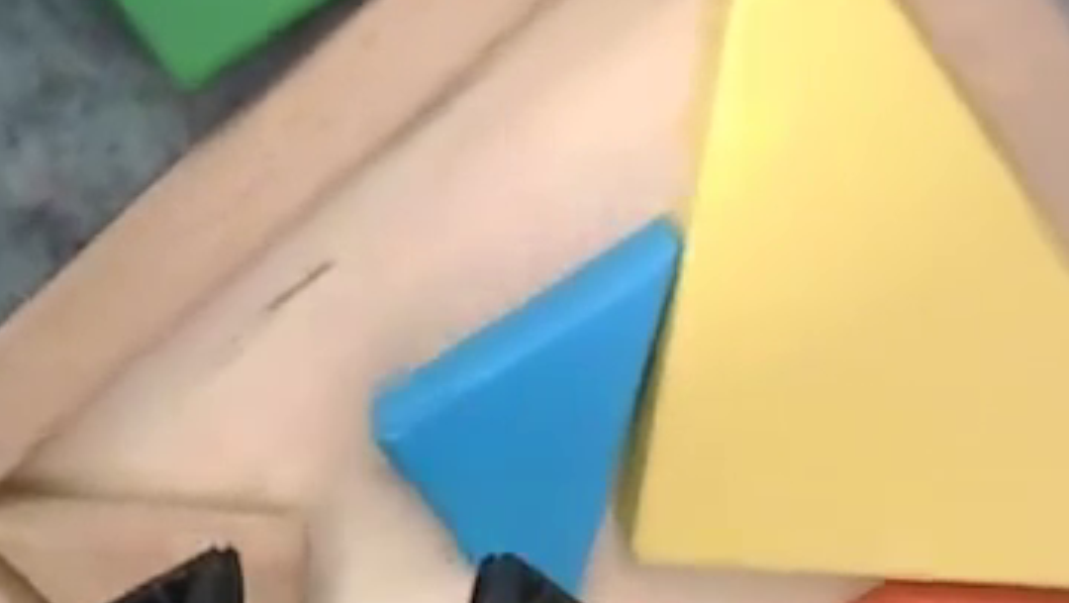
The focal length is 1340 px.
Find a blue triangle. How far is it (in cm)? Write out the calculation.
Pixel: (538, 420)
Opposite edges: (440, 354), (635, 409)
Apparent size = sqrt((635 - 440)^2 + (409 - 354)^2) = 203 px
Physical size ≈ 2.0 cm
Depth = focal length * physical size / apparent size = 1340 * 2.0 / 203 = 13.2 cm
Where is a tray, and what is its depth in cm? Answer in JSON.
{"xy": [345, 120], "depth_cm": 12.3}
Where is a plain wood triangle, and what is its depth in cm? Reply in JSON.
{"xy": [123, 548], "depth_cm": 14.2}
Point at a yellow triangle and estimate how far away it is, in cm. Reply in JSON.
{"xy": [880, 298], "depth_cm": 12.6}
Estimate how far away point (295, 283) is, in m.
0.133
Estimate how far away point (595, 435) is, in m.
0.135
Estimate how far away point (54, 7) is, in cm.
12.3
